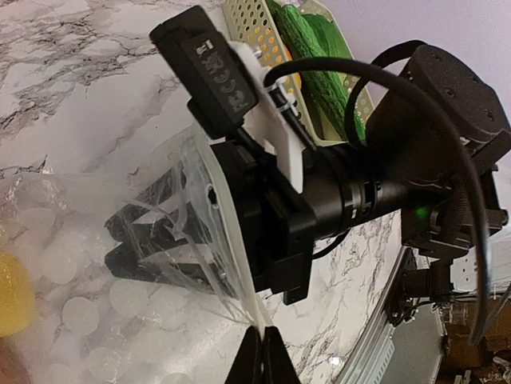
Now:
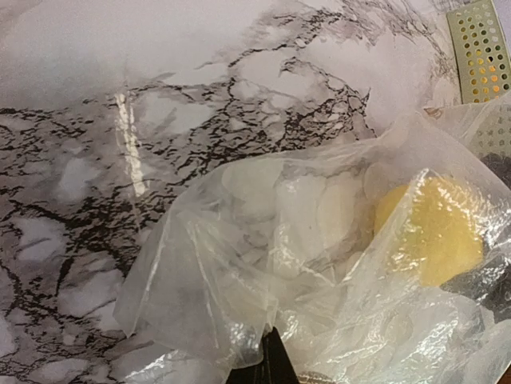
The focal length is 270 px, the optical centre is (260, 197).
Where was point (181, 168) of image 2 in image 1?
out of view
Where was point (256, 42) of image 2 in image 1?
out of view
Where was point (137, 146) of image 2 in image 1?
out of view
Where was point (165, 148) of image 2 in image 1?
out of view
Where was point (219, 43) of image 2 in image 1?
out of view
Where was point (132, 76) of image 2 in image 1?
out of view
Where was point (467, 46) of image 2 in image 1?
[239, 28]
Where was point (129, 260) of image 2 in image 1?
out of view
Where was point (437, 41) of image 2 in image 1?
hidden
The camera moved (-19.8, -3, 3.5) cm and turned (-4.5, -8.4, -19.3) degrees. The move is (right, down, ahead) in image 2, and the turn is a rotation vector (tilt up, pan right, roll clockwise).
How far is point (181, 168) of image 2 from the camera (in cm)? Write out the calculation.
Same point in image 1: out of view, so can't triangulate
Estimated depth ≈ 9.3 cm
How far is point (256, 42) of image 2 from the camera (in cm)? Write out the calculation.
Same point in image 1: out of view, so can't triangulate
Estimated depth ≈ 10.8 cm
